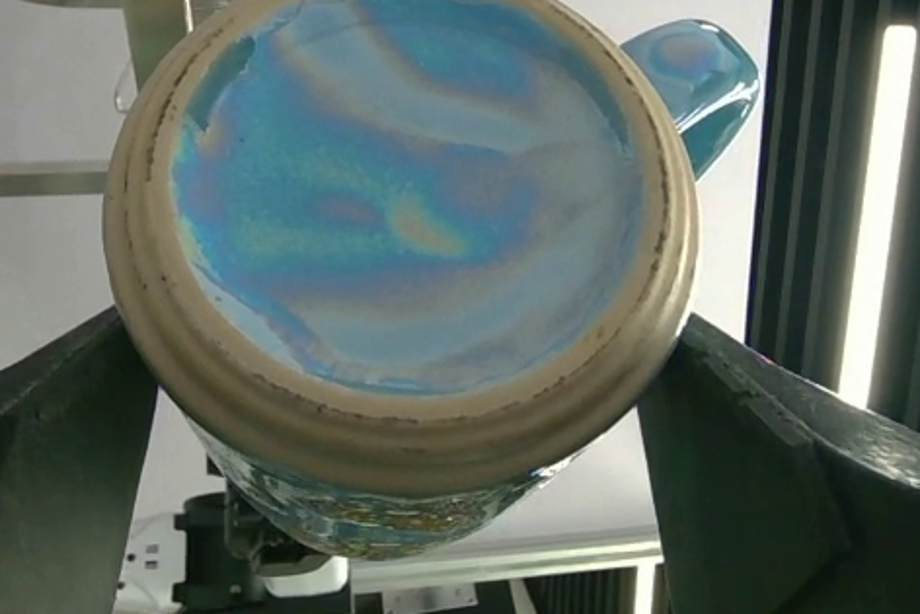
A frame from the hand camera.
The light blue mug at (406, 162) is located 4 centimetres from the end effector's fingertips.
